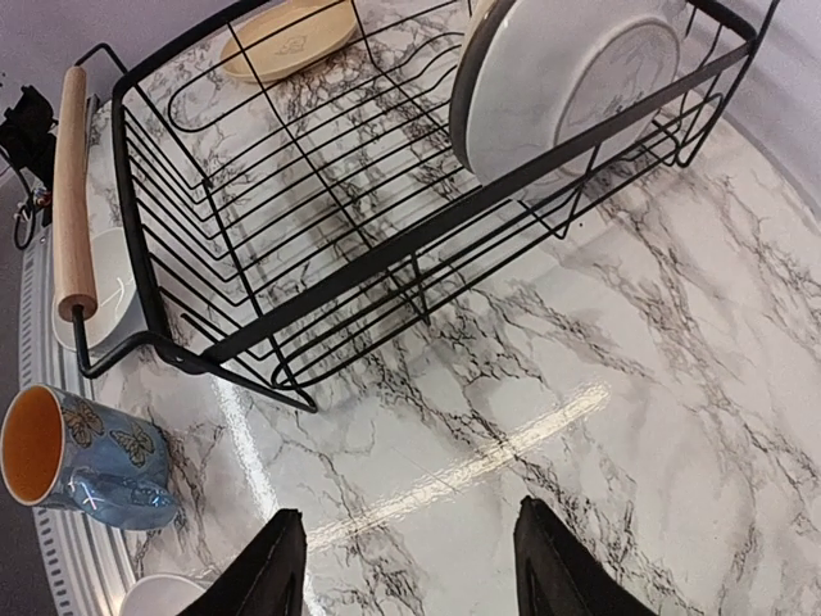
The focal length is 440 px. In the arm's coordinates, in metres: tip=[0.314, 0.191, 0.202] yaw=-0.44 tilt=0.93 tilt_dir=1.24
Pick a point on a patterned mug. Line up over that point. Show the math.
Patterned mug: pixel (72, 452)
Going straight down, the gripper lands at: (447, 512)
Gap right in the picture ≈ -0.220 m
Gap up in the picture ≈ 0.016 m
Picture right, in the arm's axes = (cos(yaw), sin(yaw)) = (cos(-0.44), sin(-0.44)) = (0.905, -0.426)
Picture up, in the arm's axes = (-sin(yaw), cos(yaw)) = (0.426, 0.905)
Move = gap right · picture right + gap up · picture up = -0.220 · (0.905, -0.426) + 0.016 · (0.426, 0.905) = (-0.192, 0.108) m
Target = tip + move = (0.314, 0.191) + (-0.192, 0.108) = (0.122, 0.299) m
Length of the move = √((-0.192)² + 0.108²) = 0.220 m
Lined up to begin with (within 0.02 m)? 0.220 ≥ 0.02, so no
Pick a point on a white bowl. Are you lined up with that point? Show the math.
White bowl: pixel (112, 262)
Going straight down, the gripper lands at: (447, 512)
Gap right in the picture ≈ -0.303 m
Gap up in the picture ≈ 0.199 m
Picture right, in the arm's axes = (cos(yaw), sin(yaw)) = (cos(-0.44), sin(-0.44)) = (0.905, -0.426)
Picture up, in the arm's axes = (-sin(yaw), cos(yaw)) = (0.426, 0.905)
Move = gap right · picture right + gap up · picture up = -0.303 · (0.905, -0.426) + 0.199 · (0.426, 0.905) = (-0.189, 0.309) m
Target = tip + move = (0.314, 0.191) + (-0.189, 0.309) = (0.125, 0.500) m
Length of the move = √((-0.189)² + 0.309²) = 0.362 m
Lined up (within 0.02 m)? 0.362 ≥ 0.02, so no
